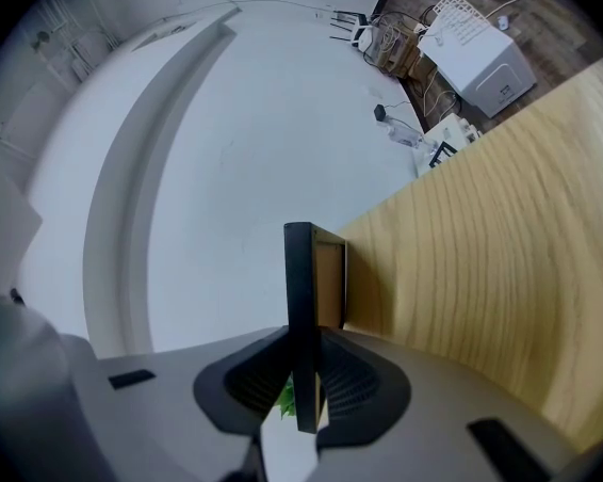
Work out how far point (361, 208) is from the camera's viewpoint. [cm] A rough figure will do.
55 centimeters
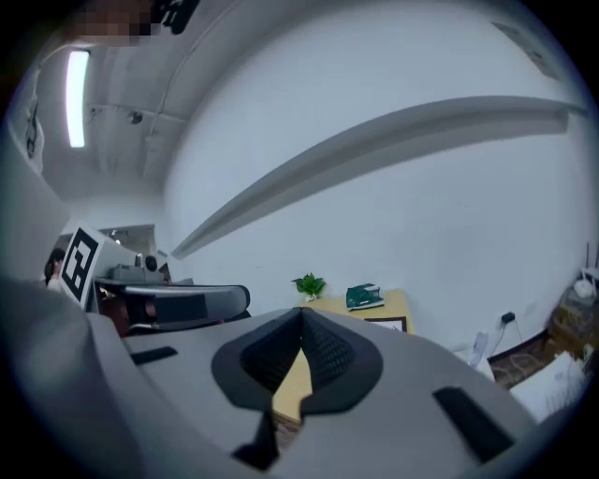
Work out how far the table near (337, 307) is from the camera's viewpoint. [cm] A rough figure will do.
65 centimeters
